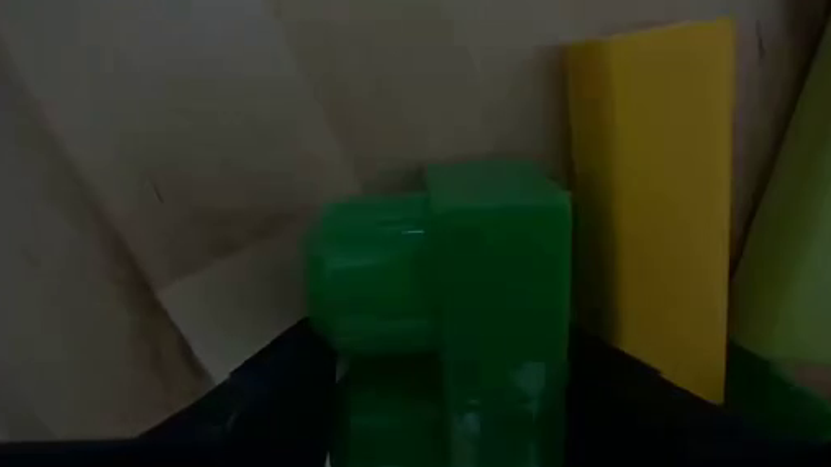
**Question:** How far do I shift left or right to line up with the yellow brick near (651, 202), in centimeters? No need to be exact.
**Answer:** right by 3 cm

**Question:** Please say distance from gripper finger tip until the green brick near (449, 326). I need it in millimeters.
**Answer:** 32 mm

